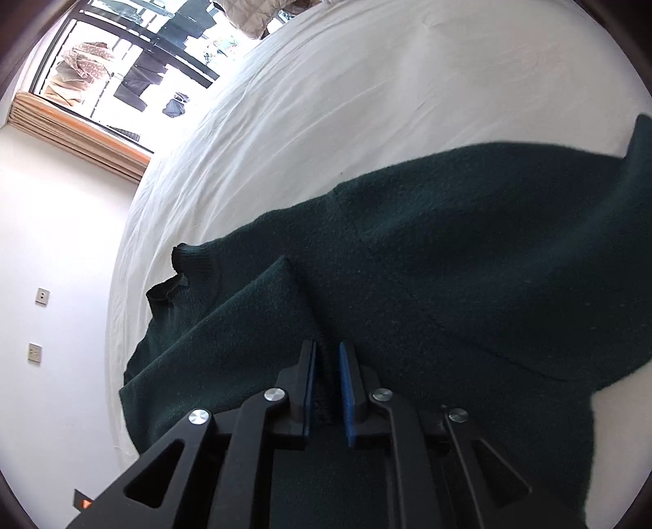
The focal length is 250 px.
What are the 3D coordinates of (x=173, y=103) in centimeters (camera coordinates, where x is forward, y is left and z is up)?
(213.9, 199.7, 231.8)

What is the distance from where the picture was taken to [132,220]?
24.43 inches

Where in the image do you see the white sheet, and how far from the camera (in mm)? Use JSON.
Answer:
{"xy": [367, 101], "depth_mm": 172}

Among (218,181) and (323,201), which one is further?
(218,181)

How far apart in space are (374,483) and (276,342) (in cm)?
9.6

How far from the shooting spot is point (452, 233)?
102 millimetres

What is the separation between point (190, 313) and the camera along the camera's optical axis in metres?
0.204

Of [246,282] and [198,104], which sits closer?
[246,282]

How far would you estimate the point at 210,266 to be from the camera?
0.190m

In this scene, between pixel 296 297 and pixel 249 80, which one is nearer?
pixel 296 297

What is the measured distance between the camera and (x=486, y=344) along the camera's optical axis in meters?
0.085

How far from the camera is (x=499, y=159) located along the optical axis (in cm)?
9.5

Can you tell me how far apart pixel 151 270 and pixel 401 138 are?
0.390m

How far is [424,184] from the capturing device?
0.119 m

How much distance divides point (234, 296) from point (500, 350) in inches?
6.23

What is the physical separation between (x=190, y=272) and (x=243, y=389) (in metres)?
0.123

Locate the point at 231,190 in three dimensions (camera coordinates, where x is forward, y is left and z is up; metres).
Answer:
(0.239, 0.103, 0.098)

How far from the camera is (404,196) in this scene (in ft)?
0.409

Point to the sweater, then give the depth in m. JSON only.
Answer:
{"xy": [468, 252], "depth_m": 0.097}
